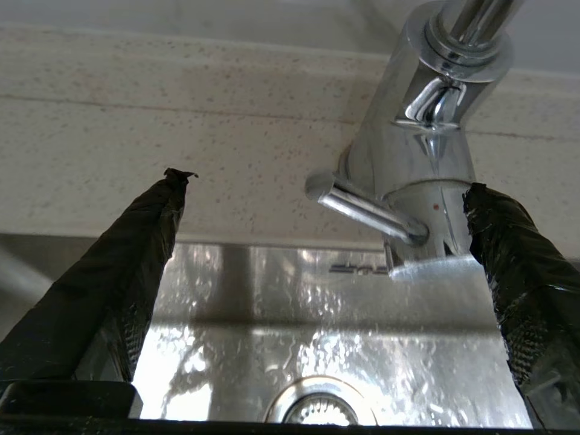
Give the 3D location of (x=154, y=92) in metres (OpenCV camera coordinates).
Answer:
(-0.093, -0.086, 0.270)

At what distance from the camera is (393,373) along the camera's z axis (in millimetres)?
405

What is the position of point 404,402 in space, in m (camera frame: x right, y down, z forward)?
(0.116, 0.188, 0.395)

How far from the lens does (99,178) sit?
0.246m

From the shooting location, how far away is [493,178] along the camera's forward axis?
11.13 inches

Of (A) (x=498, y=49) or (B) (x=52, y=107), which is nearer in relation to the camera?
(A) (x=498, y=49)

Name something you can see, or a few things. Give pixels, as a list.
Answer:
- chrome tap (428, 145)

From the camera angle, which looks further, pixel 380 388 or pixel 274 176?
pixel 380 388

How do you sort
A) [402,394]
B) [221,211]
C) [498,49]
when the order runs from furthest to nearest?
[402,394]
[221,211]
[498,49]

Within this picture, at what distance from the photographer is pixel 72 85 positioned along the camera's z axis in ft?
0.862

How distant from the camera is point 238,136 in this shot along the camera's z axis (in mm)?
274

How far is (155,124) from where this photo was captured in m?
0.268

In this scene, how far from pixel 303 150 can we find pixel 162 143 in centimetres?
9.6

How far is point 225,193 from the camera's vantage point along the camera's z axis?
256 millimetres

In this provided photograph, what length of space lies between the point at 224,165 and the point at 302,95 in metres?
0.077

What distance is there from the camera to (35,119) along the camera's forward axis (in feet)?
0.844

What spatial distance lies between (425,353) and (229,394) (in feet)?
0.683

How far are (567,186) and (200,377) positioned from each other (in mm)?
358
